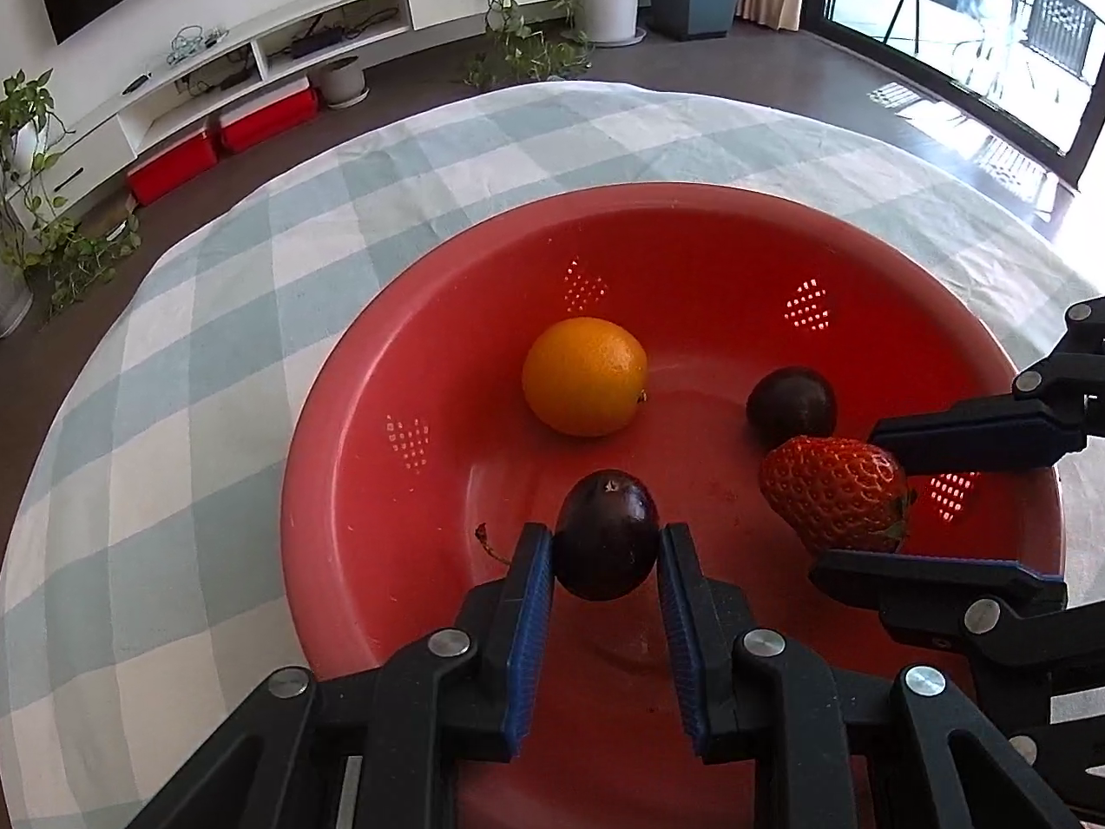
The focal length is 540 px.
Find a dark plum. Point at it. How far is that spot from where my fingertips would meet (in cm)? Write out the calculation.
Where the fingertips would meet: pixel (601, 545), depth ≈ 13.1 cm
Dark plum: pixel (608, 536), depth ≈ 11.6 cm
Ahead = object depth - fingertip depth = 11.6 - 13.1 = -1.5 cm
Right of the fingertips ≈ 0.2 cm
Down from the fingertips ≈ -0.6 cm
Distance = sqrt(ahead^2 + right^2 + down^2) = sqrt((-1.5)^2 + 0.2^2 + (-0.6)^2) = 1.6 cm
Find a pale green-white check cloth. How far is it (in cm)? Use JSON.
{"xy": [187, 414], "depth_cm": 18.9}
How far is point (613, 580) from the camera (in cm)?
11.6
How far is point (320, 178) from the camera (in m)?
0.297
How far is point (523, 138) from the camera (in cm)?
30.9
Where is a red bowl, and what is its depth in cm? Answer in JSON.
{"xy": [378, 475], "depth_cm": 12.9}
